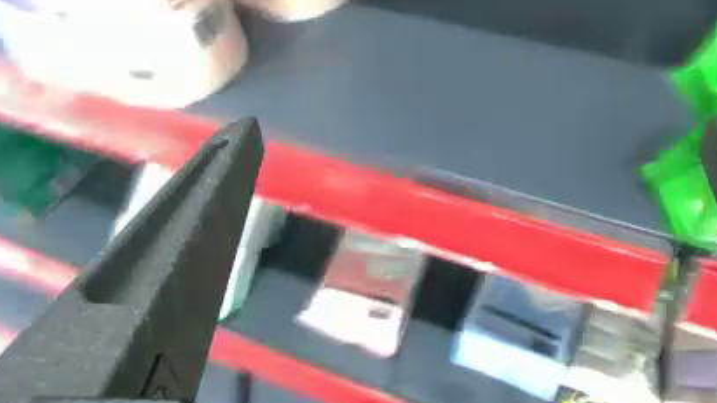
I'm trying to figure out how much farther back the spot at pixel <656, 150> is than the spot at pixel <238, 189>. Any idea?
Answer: About 182 millimeters.
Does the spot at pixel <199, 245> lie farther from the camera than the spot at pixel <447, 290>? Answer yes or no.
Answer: No.
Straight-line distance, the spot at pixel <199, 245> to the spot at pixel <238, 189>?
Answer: About 21 millimeters.
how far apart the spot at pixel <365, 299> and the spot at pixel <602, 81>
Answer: About 426 millimeters.
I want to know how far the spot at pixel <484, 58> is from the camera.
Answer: About 371 millimeters.
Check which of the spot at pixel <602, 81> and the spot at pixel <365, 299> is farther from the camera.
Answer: The spot at pixel <365, 299>.
